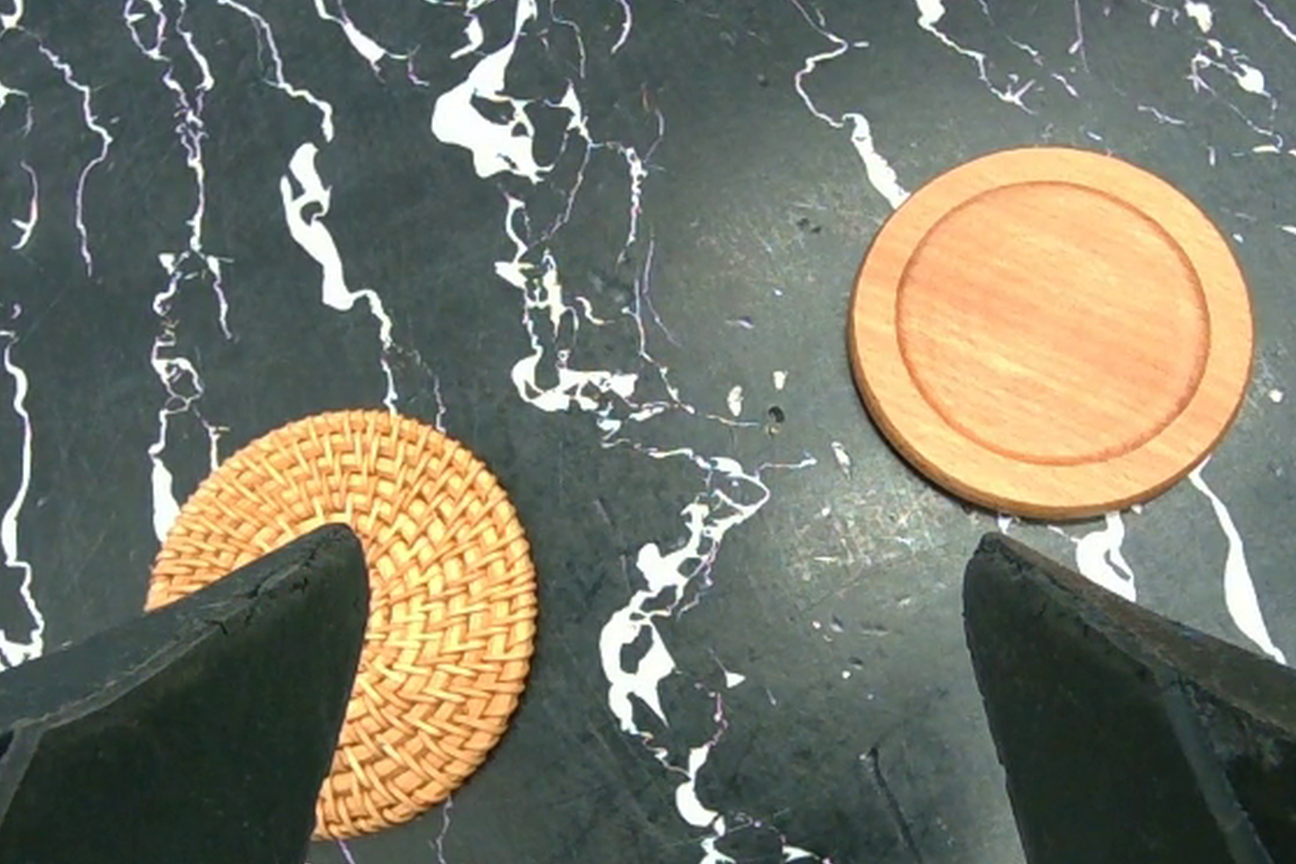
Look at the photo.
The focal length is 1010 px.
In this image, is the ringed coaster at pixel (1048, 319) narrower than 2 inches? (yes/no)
No.
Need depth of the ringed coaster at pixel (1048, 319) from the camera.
Roughly 9.0 inches.
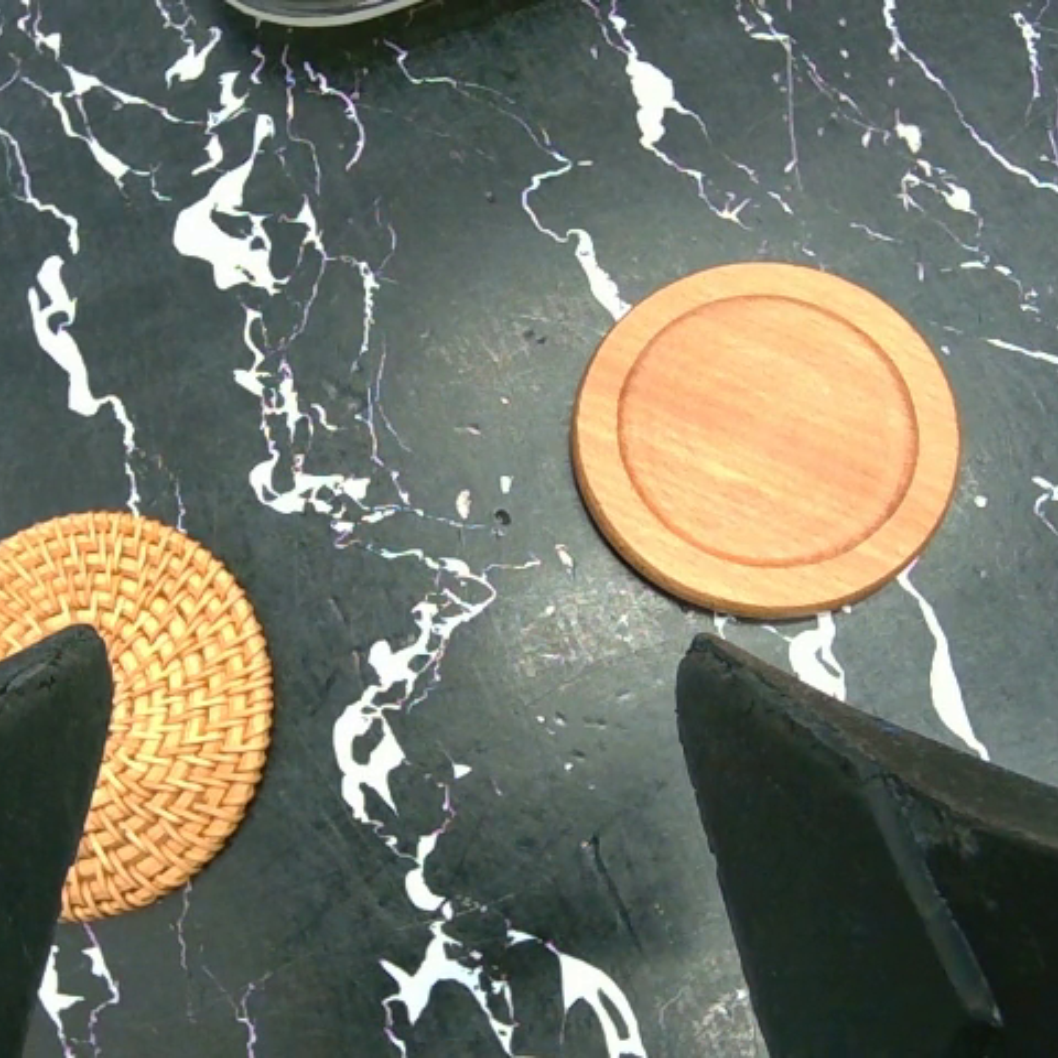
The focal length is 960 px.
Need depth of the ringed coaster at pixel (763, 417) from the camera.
Roughly 9.0 inches.
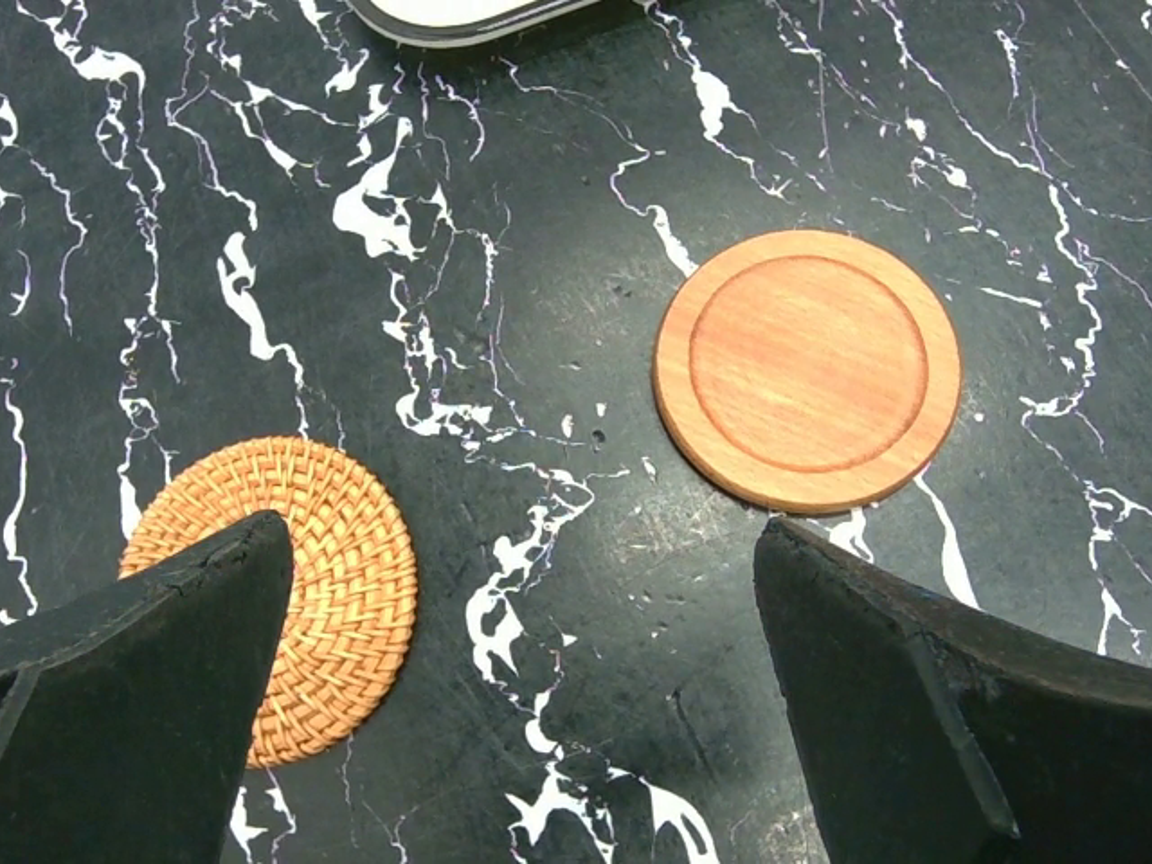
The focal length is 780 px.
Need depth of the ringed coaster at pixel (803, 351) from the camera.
Roughly 9.2 inches.
